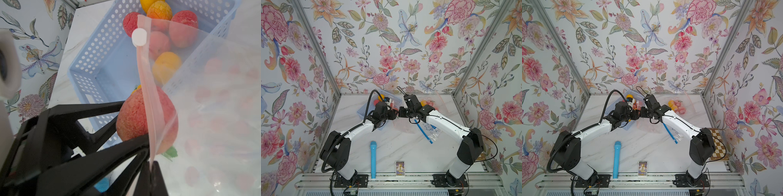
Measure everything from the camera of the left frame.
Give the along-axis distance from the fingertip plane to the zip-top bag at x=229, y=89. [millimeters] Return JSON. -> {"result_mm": 164}
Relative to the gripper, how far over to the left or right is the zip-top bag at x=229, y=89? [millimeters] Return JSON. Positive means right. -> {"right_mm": 150}
